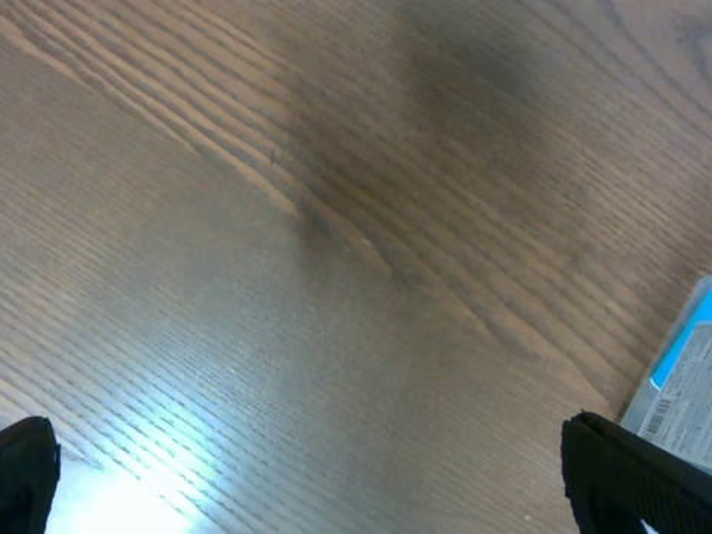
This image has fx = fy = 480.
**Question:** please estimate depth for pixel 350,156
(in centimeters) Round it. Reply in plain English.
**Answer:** I'd say 30 centimetres.

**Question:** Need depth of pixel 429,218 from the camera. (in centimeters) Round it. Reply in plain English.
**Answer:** Pixel 429,218 sits about 31 centimetres away.

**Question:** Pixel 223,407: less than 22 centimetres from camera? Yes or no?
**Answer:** No

